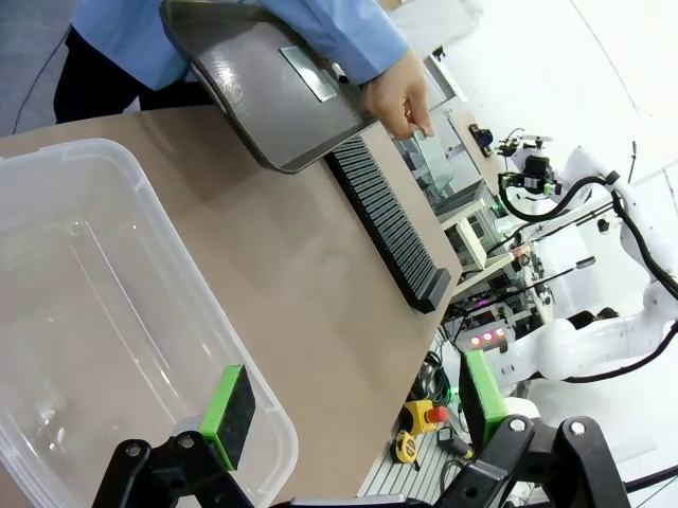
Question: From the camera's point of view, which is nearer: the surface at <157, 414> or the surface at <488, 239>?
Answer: surface at <157, 414>

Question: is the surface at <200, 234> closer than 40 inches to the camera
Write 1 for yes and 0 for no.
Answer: 1

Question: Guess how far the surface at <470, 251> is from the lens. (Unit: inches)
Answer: 83.8

